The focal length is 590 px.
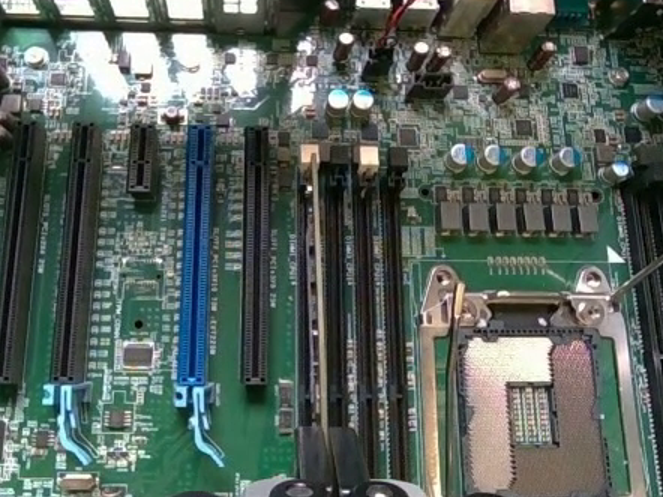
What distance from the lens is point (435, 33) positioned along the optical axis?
0.771ft

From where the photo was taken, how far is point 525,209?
22.3 centimetres

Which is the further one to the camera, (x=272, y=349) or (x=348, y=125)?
(x=348, y=125)

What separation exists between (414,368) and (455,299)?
28mm

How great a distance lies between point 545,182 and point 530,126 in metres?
0.023

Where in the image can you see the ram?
(314,290)

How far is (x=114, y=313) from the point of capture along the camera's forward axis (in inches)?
7.83

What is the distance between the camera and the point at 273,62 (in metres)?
0.226

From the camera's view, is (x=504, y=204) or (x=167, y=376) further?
(x=504, y=204)

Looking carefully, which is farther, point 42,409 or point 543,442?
point 543,442

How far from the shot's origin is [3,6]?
8.00 inches

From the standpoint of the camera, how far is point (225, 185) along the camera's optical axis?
0.213 m

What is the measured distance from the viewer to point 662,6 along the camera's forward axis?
227 millimetres

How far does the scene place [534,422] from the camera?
211 millimetres

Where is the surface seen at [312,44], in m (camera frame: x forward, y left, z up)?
(0.230, 0.007, 0.081)

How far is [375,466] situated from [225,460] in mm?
49

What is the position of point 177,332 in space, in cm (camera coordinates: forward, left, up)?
(20.0, 5.3, -2.9)

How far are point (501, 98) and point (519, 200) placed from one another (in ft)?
0.133
